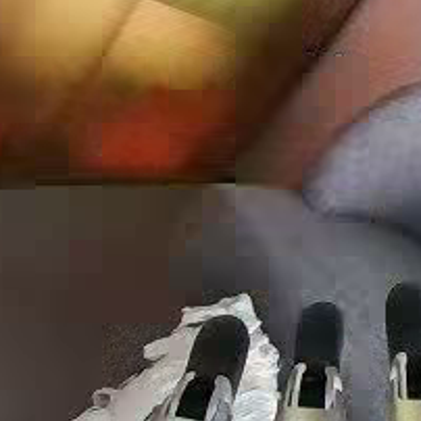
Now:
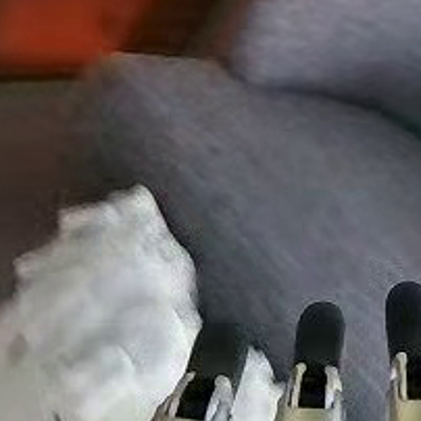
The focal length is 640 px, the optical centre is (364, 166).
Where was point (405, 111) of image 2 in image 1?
out of view
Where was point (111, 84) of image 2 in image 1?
[223, 212]
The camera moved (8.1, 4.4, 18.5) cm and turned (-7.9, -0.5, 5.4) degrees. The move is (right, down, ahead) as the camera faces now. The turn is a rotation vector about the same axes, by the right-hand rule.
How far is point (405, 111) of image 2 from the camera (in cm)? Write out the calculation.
Same point in image 1: out of view, so can't triangulate
Depth by eye ≈ 102.2 cm
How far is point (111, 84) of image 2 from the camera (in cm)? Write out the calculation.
Same point in image 1: (223, 212)
Lens distortion: small
With the camera's turn undone = (223, 212) rotated by (7.9, 0.5, -5.4) degrees = (230, 137)
Disparity in x = 230 − 111 = 119 px
Pixels from centre = 230 − 364 = -134 px
Depth = (focal length × move right − pixels from centre × move ahead) ÷ disparity = (640 × 8.1 − (-134) × 18.5) ÷ 119 = (5184 − (-2479)) ÷ 119 = 7663 ÷ 119 = 64.4 cm
